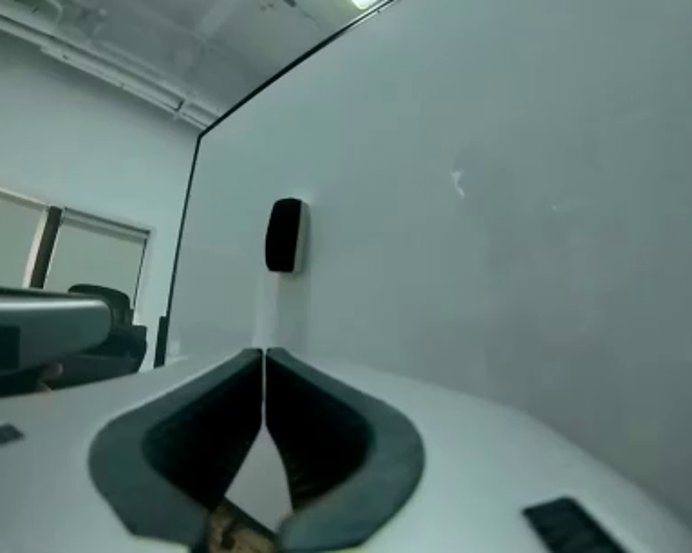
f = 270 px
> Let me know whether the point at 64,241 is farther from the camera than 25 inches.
yep
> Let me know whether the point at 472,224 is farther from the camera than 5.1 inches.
yep
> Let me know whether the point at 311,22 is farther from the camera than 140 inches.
nope
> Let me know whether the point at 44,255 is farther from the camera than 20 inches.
yep
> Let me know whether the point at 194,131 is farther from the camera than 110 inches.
nope
